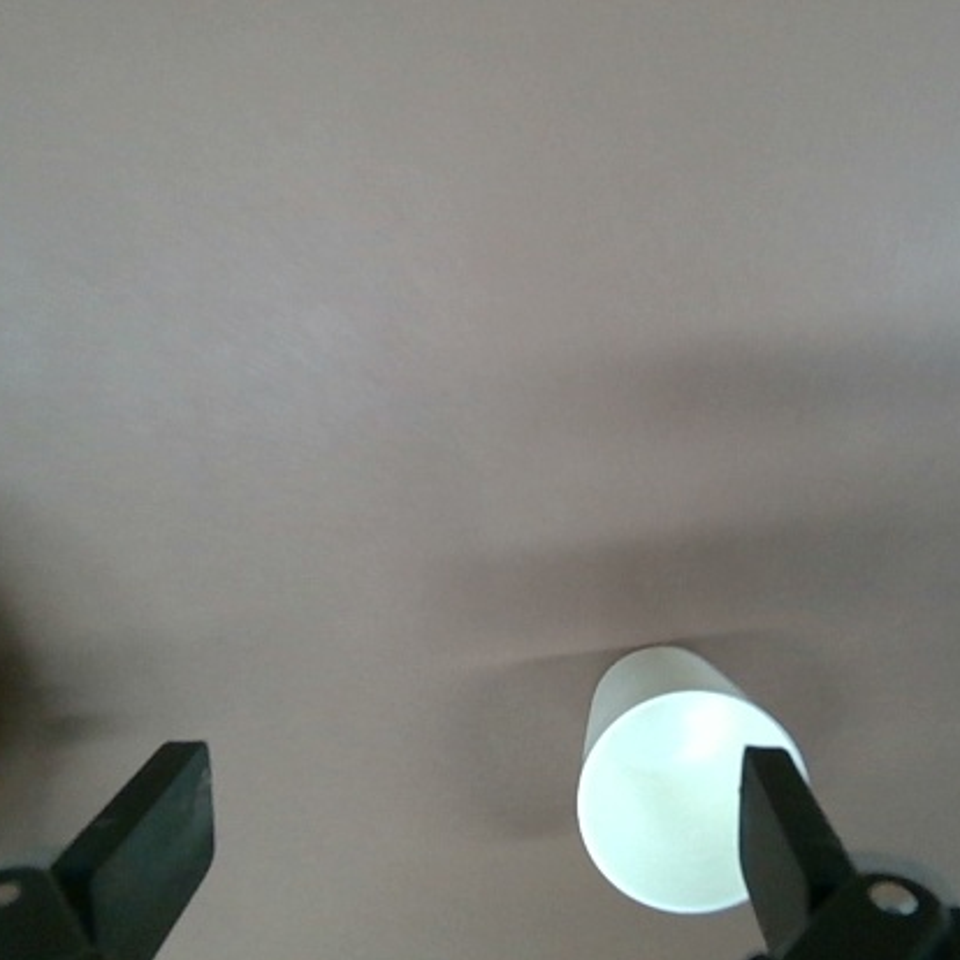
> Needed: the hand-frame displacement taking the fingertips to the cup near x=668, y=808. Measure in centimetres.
Right 5.7 centimeters, then down 7.2 centimeters, then forward 13.8 centimeters
